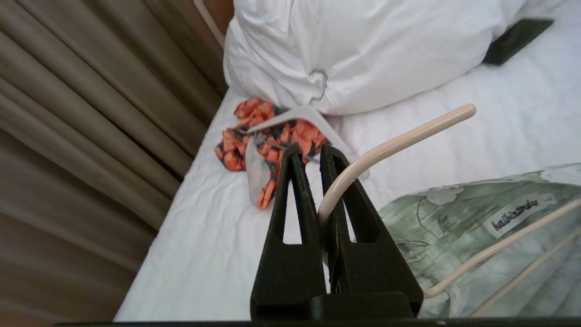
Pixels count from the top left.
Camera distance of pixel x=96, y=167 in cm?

126.8 cm

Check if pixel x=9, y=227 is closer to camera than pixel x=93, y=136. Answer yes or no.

yes

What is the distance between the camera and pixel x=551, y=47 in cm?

65.0 cm

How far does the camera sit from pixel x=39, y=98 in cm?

115.9 cm

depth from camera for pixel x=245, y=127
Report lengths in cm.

94.5 cm

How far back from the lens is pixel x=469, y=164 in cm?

56.7 cm

